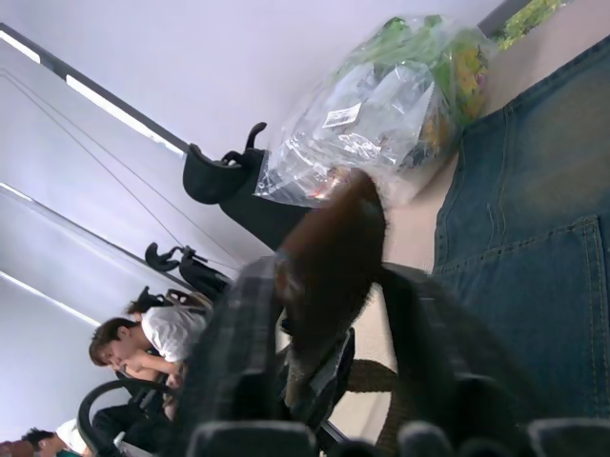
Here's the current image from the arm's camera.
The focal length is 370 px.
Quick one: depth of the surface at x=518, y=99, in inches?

16.2 inches.

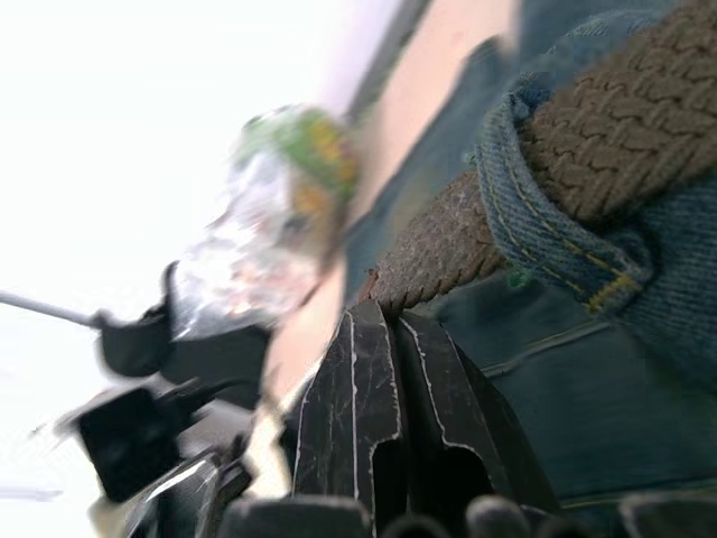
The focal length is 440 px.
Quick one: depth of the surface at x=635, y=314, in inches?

2.7 inches.

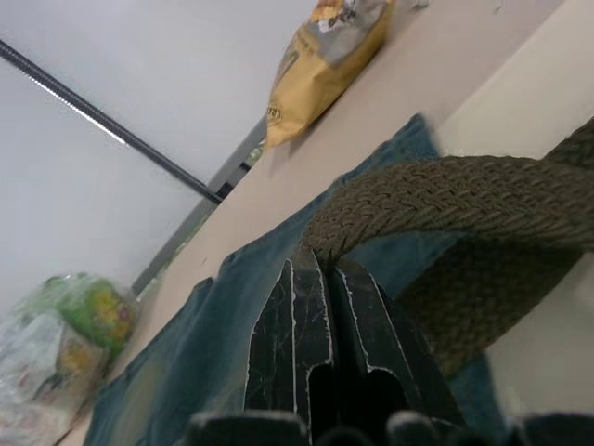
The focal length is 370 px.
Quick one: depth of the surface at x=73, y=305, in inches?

20.8 inches.

